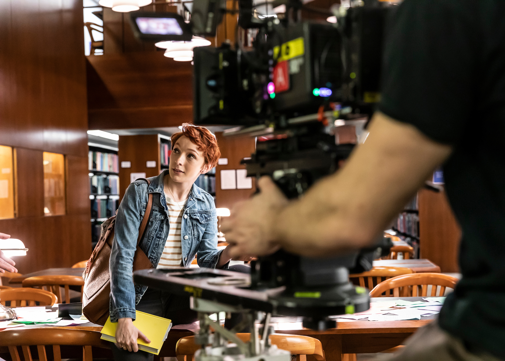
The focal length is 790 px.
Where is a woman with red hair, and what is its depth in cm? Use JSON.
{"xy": [164, 238], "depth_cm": 306.9}
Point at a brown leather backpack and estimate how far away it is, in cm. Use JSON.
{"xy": [101, 269], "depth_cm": 303.1}
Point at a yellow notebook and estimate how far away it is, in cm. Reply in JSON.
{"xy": [146, 328], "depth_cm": 281.3}
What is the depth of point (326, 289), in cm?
181.8
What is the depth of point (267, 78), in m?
1.877
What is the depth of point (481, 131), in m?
1.594
